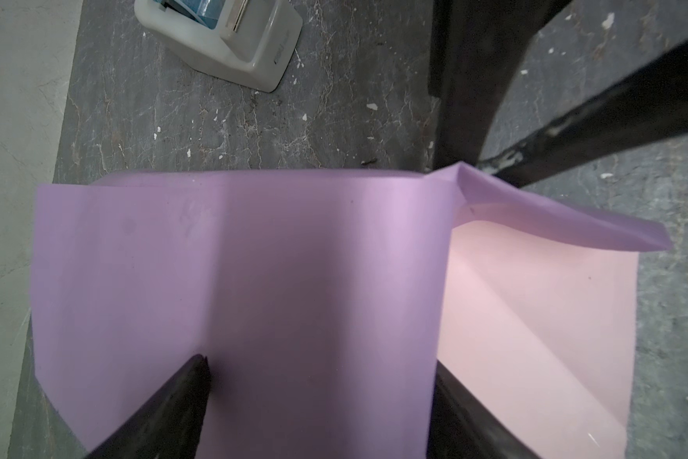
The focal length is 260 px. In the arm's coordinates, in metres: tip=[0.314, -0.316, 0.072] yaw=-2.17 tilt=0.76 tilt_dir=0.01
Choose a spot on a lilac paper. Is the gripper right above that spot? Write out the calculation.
Lilac paper: pixel (282, 272)
Spot straight below the gripper: (310, 374)
Error right in the image ≈ 0.002 m
Error up in the image ≈ 0.034 m
Image right, in the arm's axes = (cos(yaw), sin(yaw)) = (cos(-2.17), sin(-2.17)) = (-0.564, -0.826)
Image up, in the arm's axes = (-sin(yaw), cos(yaw)) = (0.826, -0.564)
Move = error right × image right + error up × image up = 0.002 × (-0.564, -0.826) + 0.034 × (0.826, -0.564) = (0.027, -0.021) m
New position = tip + move = (0.314, -0.316) + (0.027, -0.021) = (0.341, -0.337) m
Distance to move = √(0.027² + (-0.021)²) = 0.034 m
Lined up (within 0.02 m)? 0.034 ≥ 0.02, so no
